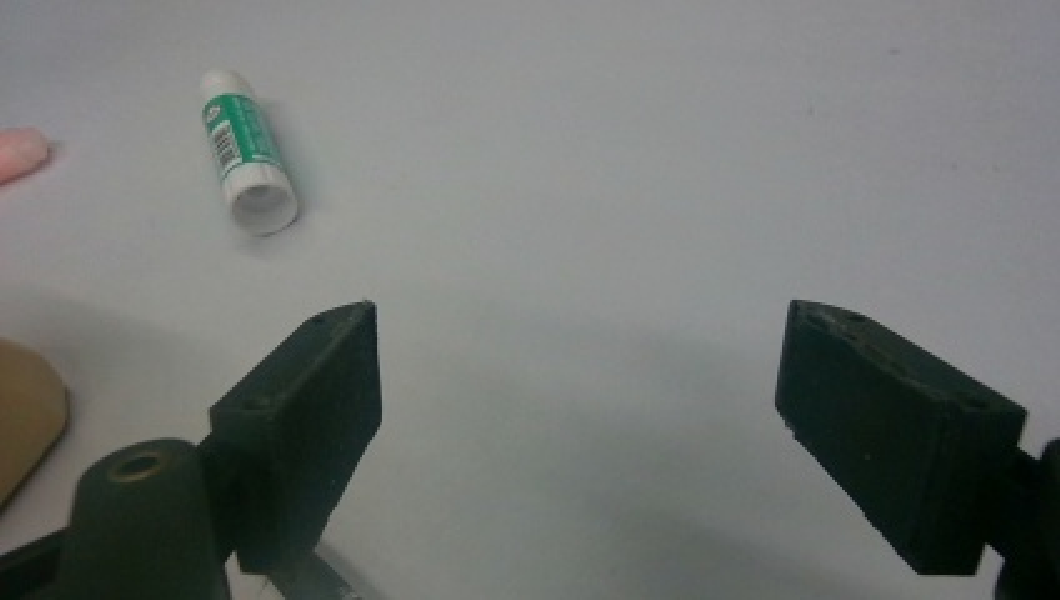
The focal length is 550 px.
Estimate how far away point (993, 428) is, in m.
0.063
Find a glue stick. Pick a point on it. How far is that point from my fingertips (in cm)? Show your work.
Where the fingertips would meet: pixel (571, 330), depth ≈ 11.2 cm
Glue stick: pixel (256, 183), depth ≈ 20.3 cm
Forward = object depth - fingertip depth = 20.3 - 11.2 = 9.1 cm
Right of the fingertips ≈ -11.1 cm
Down from the fingertips ≈ -5.0 cm
Straight-line distance = sqrt(forward^2 + right^2 + down^2) = sqrt(9.1^2 + (-11.1)^2 + (-5.0)^2) = 15.2 cm
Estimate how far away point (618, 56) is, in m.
0.251
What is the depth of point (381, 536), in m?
0.145
